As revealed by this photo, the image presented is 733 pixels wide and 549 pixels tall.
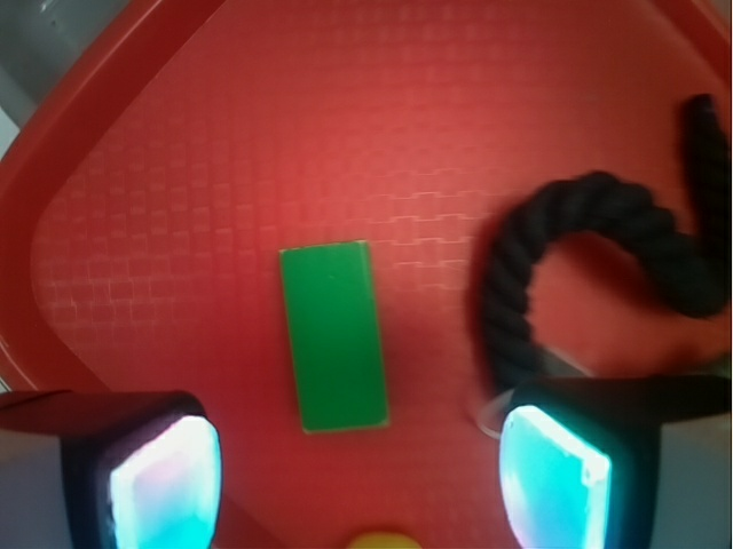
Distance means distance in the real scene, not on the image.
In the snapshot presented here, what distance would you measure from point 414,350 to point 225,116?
11.6 centimetres

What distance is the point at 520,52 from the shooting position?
0.144m

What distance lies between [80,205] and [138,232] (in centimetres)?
2.7

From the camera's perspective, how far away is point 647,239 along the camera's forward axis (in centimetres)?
12.4

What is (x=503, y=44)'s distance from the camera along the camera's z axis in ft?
0.472

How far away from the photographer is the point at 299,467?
144 millimetres

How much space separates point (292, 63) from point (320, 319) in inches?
3.91

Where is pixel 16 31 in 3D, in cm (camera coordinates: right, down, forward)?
(-15.0, -11.2, 14.6)

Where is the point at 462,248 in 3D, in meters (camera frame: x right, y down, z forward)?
(0.043, -0.012, 0.144)

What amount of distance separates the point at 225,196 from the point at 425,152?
0.079 metres

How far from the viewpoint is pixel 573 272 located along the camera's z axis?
0.142 metres

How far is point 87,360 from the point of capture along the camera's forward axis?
14.4 centimetres

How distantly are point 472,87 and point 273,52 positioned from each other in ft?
0.259

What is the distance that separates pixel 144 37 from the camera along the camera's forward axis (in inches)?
5.23

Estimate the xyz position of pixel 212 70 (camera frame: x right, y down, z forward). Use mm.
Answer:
(-53, -82, 143)

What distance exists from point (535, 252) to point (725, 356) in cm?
10.4

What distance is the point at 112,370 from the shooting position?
144 millimetres

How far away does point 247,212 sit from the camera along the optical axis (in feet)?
0.471
